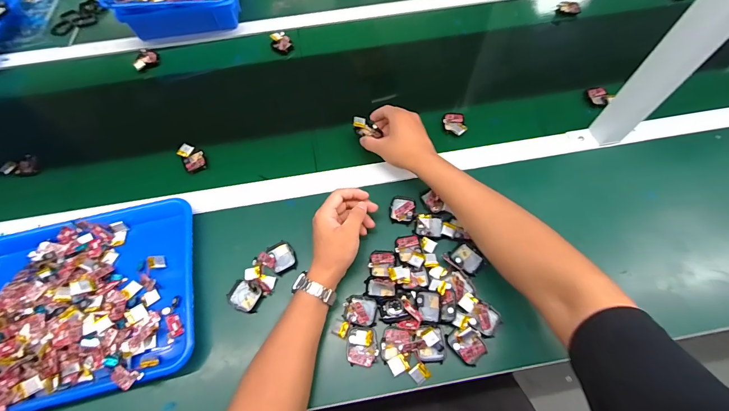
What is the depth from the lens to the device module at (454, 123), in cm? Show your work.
Edge pixels: (443, 127), (467, 127)
Real span parallel to the image plane ≈ 4.4 cm
Span in pixels = 467 − 443 = 24 px
Focal length ≈ 330 px
Distance from the camera = focal length × real span ÷ span in pixels = 330 × 4.4 ÷ 24 = 60.5 cm
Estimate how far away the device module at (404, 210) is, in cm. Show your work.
Edge pixels: (402, 196), (402, 223)
Real span parallel to the image plane ≈ 4.2 cm
Span in pixels = 223 − 196 = 27 px
Distance from the camera = focal length × real span ÷ span in pixels = 330 × 4.2 ÷ 27 = 51.3 cm
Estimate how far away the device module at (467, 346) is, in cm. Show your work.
Edge pixels: (453, 329), (480, 357)
Real span parallel to the image plane ≈ 5.0 cm
Span in pixels = √((480 − 453)² + (357 − 329)²) = 39 px
Distance from the camera = focal length × real span ÷ span in pixels = 330 × 5.0 ÷ 39 = 42.3 cm
